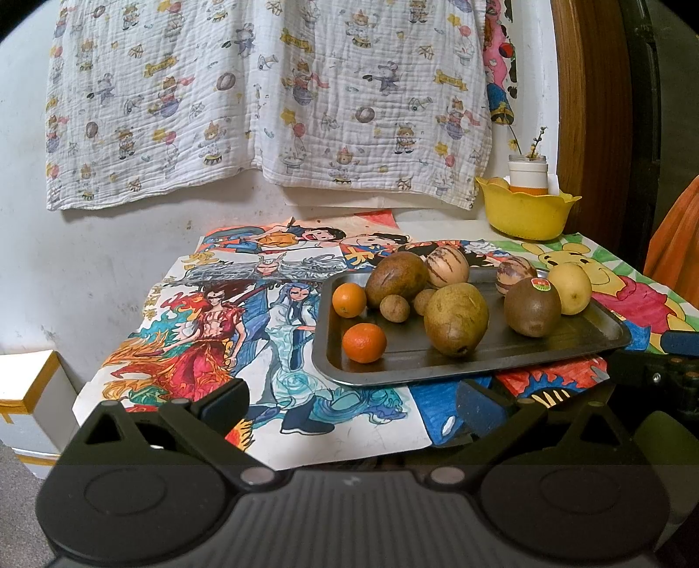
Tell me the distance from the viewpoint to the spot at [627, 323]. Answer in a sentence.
The depth is 24.6cm.

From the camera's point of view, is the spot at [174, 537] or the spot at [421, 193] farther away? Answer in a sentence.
It would be the spot at [421, 193].

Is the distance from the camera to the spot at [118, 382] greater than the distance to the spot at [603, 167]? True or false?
False

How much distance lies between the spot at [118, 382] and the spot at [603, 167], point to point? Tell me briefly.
About 88.4cm, straight-line.

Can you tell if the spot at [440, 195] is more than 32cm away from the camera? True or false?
True

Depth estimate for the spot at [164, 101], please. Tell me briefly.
44.5cm, roughly.

